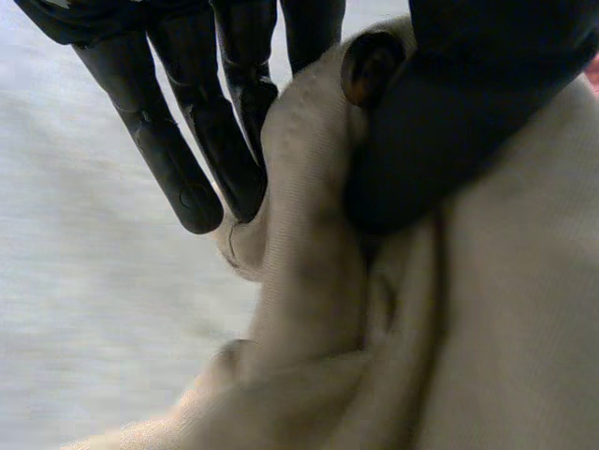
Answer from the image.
1. Estimate the true distance between pixel (65, 182) and pixel (37, 409). Answer in centimeters.
Around 32.7 centimeters
2. Next, the distance between pixel (59, 356) and pixel (43, 121). Answer in centimeters.
Around 35.4 centimeters
3. Would you say pixel (207, 326) lies more than 40 centimeters from where the camera is?
Yep
4. what depth is pixel (139, 281) at
Answer in centimeters.
Around 58.8 centimeters
